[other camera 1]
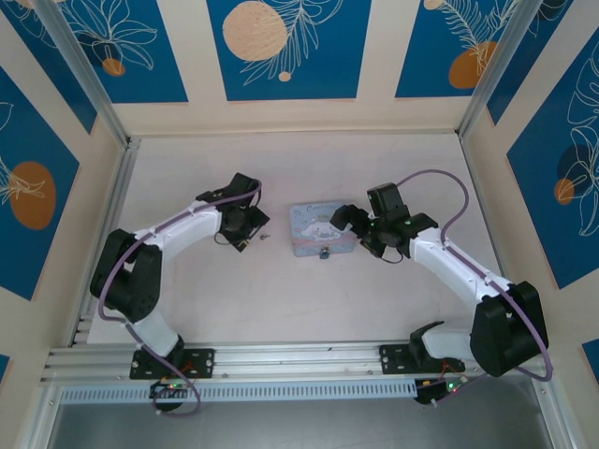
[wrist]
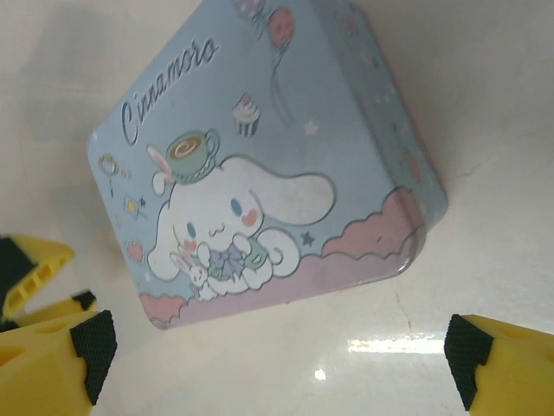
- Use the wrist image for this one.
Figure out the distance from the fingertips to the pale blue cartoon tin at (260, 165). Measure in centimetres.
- 6.7 cm
